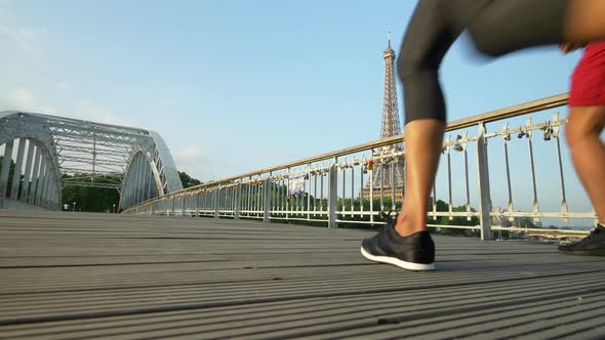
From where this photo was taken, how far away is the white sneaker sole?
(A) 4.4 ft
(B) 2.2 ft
A
